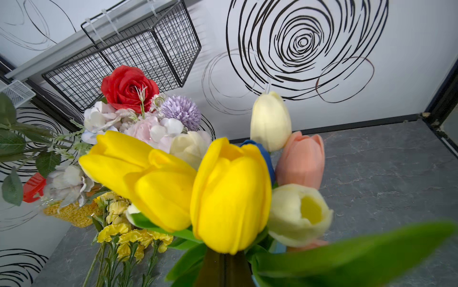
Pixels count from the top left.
Query: From the camera's perspective, is 'to the left of the bloom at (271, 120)' a wrong description of where the leaf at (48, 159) is?
Result: No.
Query: Does the leaf lie within pixel columns 0 to width / 2?
Result: Yes.
Query: In 'the leaf is ___ the camera than the bloom', which phrase, farther from or closer to, would make the sentence wrong?
Result: Closer to.
Query: Is the claim 'the bloom is nearer the camera than the leaf' true?
Result: Yes.
